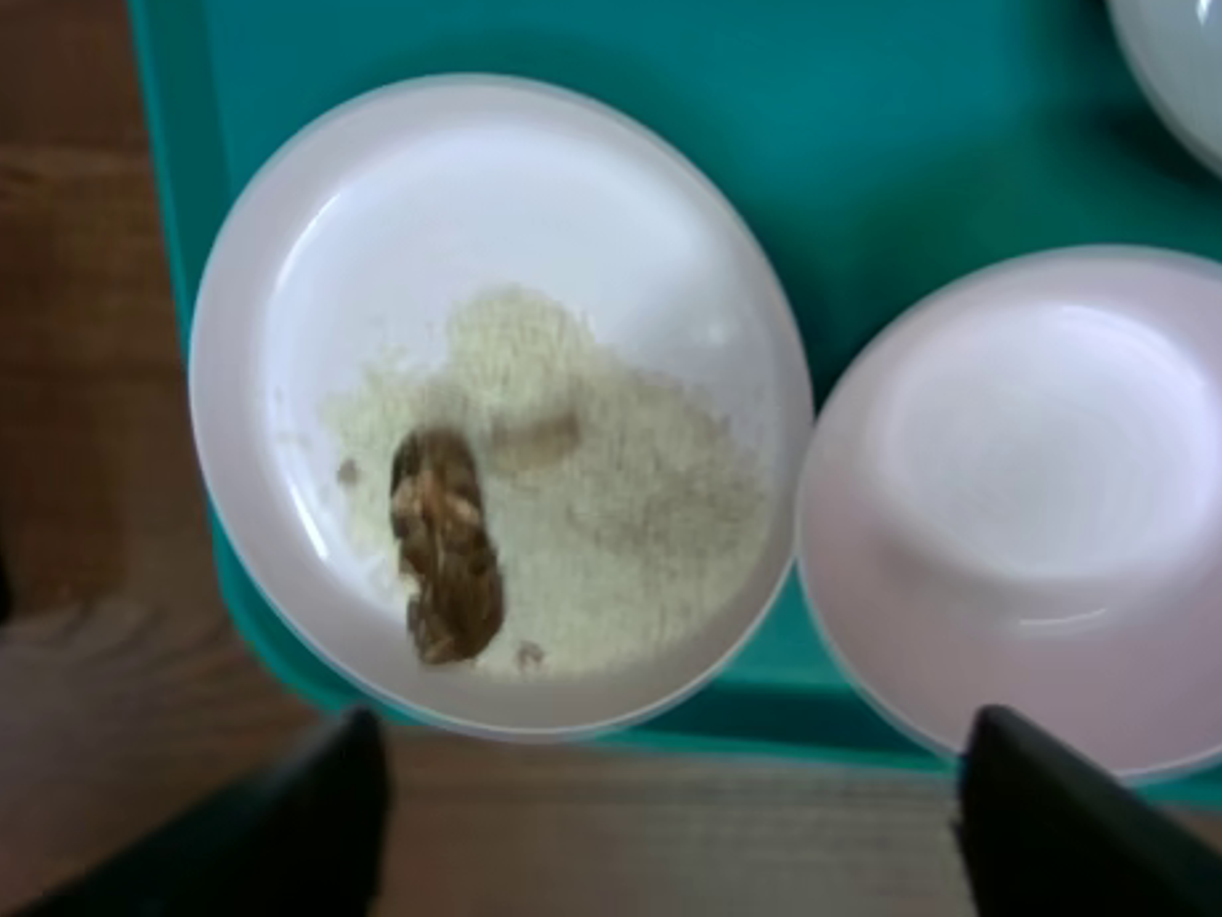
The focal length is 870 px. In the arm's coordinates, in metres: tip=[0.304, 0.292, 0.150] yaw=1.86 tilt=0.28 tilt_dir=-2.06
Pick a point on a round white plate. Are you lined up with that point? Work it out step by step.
Round white plate: pixel (471, 184)
Going straight down, the gripper lands at: (782, 440)
Error right in the picture ≈ -0.090 m
Error up in the picture ≈ 0.069 m
Picture right, in the arm's axes = (cos(yaw), sin(yaw)) = (cos(1.86), sin(1.86)) = (-0.285, 0.958)
Picture up, in the arm's axes = (-sin(yaw), cos(yaw)) = (-0.958, -0.285)
Move = error right · picture right + error up · picture up = -0.090 · (-0.285, 0.958) + 0.069 · (-0.958, -0.285) = (-0.040, -0.106) m
Target = tip + move = (0.304, 0.292) + (-0.040, -0.106) = (0.264, 0.186) m
Length of the move = √((-0.040)² + (-0.106)²) = 0.113 m
Lined up (within 0.02 m)? 0.113 ≥ 0.02, so no
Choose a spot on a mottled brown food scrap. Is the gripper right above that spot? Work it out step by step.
Mottled brown food scrap: pixel (447, 548)
Going straight down, the gripper lands at: (782, 440)
Error right in the picture ≈ -0.094 m
Error up in the picture ≈ -0.033 m
Picture right, in the arm's axes = (cos(yaw), sin(yaw)) = (cos(1.86), sin(1.86)) = (-0.285, 0.958)
Picture up, in the arm's axes = (-sin(yaw), cos(yaw)) = (-0.958, -0.285)
Move = error right · picture right + error up · picture up = -0.094 · (-0.285, 0.958) + (-0.033) · (-0.958, -0.285) = (0.058, -0.081) m
Target = tip + move = (0.304, 0.292) + (0.058, -0.081) = (0.362, 0.211) m
Length of the move = √(0.058² + (-0.081)²) = 0.100 m
Lined up (within 0.02 m)? 0.100 ≥ 0.02, so no
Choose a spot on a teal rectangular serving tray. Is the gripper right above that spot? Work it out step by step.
Teal rectangular serving tray: pixel (896, 97)
Going straight down, the gripper lands at: (782, 440)
Error right in the picture ≈ 0.026 m
Error up in the picture ≈ 0.089 m
Picture right, in the arm's axes = (cos(yaw), sin(yaw)) = (cos(1.86), sin(1.86)) = (-0.285, 0.958)
Picture up, in the arm's axes = (-sin(yaw), cos(yaw)) = (-0.958, -0.285)
Move = error right · picture right + error up · picture up = 0.026 · (-0.285, 0.958) + 0.089 · (-0.958, -0.285) = (-0.093, 0.000) m
Target = tip + move = (0.304, 0.292) + (-0.093, 0.000) = (0.211, 0.292) m
Length of the move = √((-0.093)² + 0.000²) = 0.093 m
Lined up (within 0.02 m)? 0.093 ≥ 0.02, so no
